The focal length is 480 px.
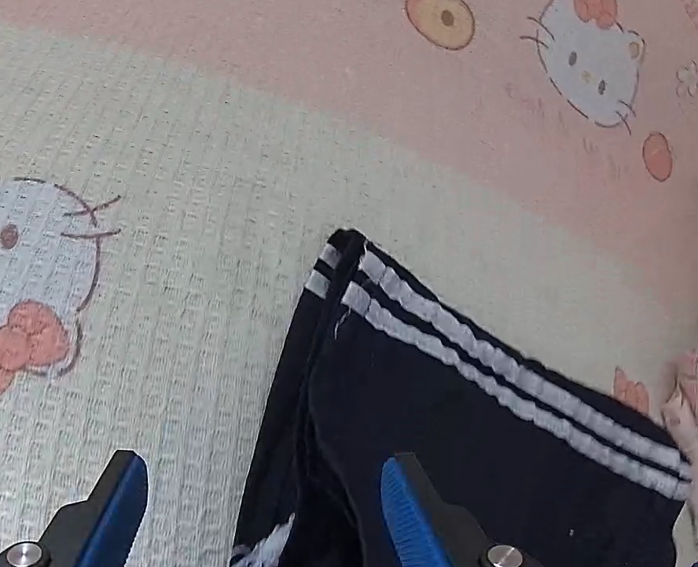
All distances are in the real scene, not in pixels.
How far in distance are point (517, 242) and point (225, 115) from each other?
19.1 cm

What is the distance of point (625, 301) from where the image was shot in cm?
33.7

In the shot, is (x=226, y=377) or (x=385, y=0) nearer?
(x=226, y=377)

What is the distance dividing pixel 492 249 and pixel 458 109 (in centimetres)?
11.4

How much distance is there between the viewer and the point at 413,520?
3.34 inches

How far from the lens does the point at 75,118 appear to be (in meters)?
0.20

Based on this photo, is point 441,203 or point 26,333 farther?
point 441,203

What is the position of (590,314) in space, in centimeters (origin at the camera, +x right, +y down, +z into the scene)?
(16.9, 1.8, 30.6)

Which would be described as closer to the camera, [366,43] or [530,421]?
[530,421]

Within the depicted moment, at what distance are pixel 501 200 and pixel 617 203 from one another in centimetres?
17.2

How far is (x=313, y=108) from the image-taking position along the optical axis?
27.0 cm

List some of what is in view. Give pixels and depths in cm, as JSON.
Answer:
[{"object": "navy shorts", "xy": [458, 425], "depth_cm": 21.7}, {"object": "printed blanket", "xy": [34, 111], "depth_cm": 19.5}]

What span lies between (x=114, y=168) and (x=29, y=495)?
0.484ft

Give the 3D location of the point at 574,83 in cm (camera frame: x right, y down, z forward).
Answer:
(21.4, -18.5, 38.7)

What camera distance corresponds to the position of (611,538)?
0.23m

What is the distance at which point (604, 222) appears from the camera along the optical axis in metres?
0.37

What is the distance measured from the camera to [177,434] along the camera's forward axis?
166mm

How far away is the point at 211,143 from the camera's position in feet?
0.75
